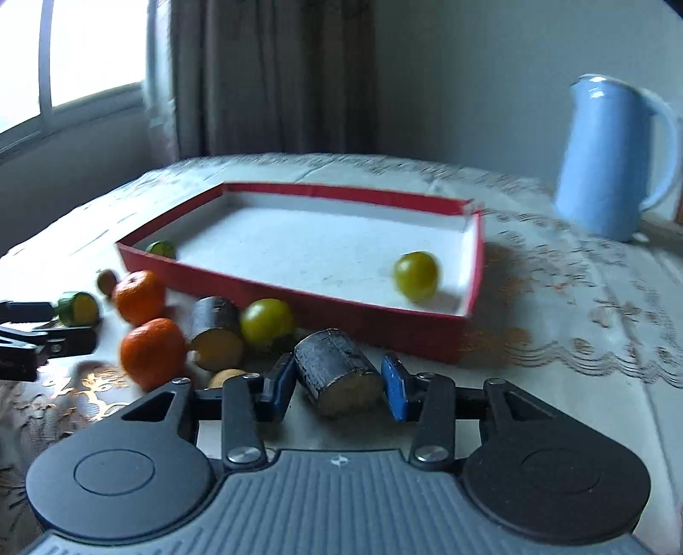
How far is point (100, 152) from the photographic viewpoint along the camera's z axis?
735mm

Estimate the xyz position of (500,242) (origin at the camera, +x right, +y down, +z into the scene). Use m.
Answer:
(0.173, -0.045, 0.311)

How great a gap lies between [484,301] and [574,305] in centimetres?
8.8

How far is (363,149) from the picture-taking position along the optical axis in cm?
132.7

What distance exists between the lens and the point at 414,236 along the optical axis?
310mm

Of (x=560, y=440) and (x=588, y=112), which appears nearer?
(x=560, y=440)

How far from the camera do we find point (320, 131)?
1.177 m

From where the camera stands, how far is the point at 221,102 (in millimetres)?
789

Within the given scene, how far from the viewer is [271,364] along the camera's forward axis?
0.181 metres

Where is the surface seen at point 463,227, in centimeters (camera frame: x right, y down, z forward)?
(12.9, -6.0, 31.1)

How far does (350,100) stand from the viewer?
1185mm

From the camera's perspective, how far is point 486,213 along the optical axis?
0.379 m

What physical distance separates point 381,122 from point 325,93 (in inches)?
10.96

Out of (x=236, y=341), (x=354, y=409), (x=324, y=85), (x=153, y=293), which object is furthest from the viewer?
(x=324, y=85)

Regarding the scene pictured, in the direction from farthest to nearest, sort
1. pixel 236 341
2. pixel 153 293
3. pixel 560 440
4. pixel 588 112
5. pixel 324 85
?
pixel 324 85
pixel 588 112
pixel 153 293
pixel 236 341
pixel 560 440

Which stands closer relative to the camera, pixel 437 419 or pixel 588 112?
pixel 437 419

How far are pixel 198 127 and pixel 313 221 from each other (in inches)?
28.48

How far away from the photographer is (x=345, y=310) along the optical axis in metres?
0.178

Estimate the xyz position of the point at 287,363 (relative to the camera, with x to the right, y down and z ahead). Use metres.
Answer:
(-0.021, 0.031, 0.124)

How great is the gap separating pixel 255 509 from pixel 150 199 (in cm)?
58.0

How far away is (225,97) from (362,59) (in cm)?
66.9

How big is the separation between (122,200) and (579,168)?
0.788 meters

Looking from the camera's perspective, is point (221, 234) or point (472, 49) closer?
point (221, 234)
